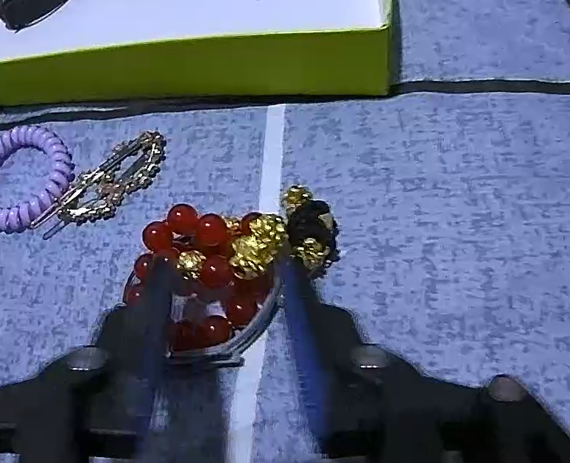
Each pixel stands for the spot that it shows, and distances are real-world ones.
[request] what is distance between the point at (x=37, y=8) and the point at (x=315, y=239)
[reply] Somewhere around 24.6 cm.
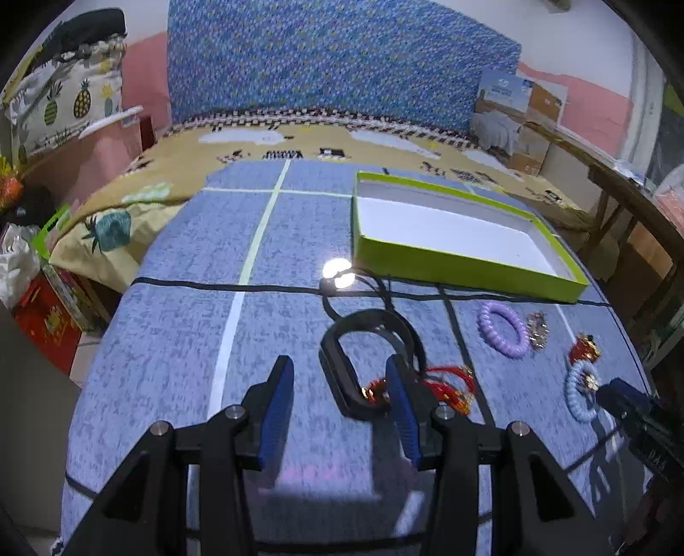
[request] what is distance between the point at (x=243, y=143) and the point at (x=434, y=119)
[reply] Somewhere around 111.1 cm.
